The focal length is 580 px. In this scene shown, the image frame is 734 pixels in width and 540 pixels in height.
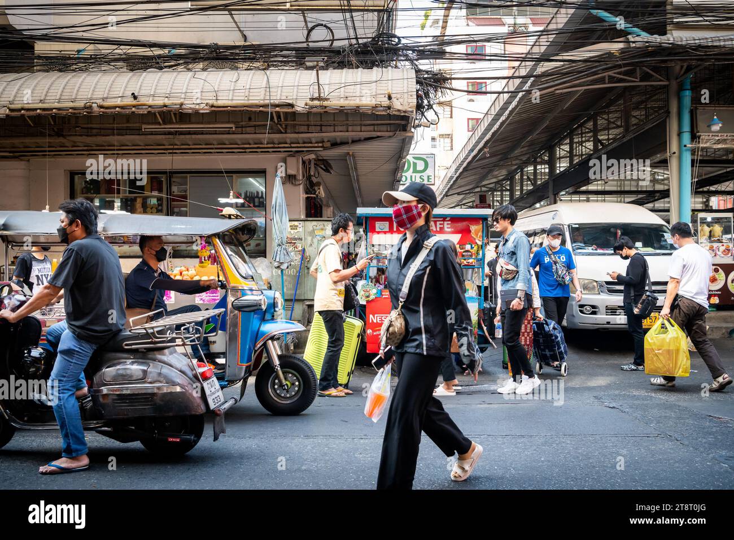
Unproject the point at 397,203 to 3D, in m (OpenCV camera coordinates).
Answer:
(0.19, -0.42, 3.66)

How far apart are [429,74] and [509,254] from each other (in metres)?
5.91

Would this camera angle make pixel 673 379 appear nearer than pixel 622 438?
No

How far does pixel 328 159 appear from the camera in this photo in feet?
46.2

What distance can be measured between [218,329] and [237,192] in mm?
6838

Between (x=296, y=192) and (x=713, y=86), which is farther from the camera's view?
(x=713, y=86)

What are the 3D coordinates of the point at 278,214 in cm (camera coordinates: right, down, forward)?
(-161, -100, 1055)

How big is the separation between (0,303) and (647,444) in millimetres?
5403

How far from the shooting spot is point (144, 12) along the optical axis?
499 inches

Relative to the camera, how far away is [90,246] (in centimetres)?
425

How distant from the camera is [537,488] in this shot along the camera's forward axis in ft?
12.7

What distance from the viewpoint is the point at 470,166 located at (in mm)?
20578

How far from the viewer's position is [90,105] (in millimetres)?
9984

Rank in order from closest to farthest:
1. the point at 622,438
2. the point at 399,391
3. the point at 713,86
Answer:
the point at 399,391
the point at 622,438
the point at 713,86

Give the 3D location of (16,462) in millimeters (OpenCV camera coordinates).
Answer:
(-2730, 1498, 4551)

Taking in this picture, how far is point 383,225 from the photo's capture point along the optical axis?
28.9 ft

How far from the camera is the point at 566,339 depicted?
11695mm

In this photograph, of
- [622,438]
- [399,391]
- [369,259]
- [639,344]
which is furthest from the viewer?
[639,344]

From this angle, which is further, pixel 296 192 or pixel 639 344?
pixel 296 192

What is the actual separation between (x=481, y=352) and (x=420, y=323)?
17.3 feet

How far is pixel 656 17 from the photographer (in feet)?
35.5

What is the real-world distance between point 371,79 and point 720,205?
71.4 feet

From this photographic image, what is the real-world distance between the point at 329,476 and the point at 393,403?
1.11 meters
